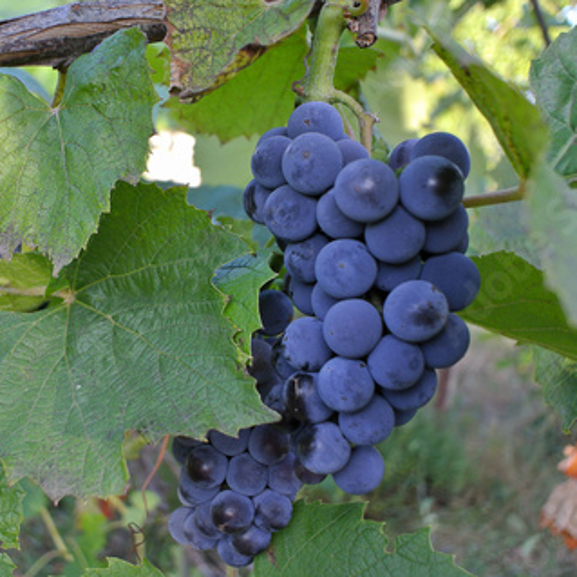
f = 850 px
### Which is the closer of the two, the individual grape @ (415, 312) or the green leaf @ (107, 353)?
the individual grape

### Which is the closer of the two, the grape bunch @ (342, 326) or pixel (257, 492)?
the grape bunch @ (342, 326)

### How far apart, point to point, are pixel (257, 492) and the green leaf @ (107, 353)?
~0.07 m

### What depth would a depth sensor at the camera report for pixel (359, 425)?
~0.23 m

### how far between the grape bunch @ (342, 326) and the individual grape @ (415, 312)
~0.02 m

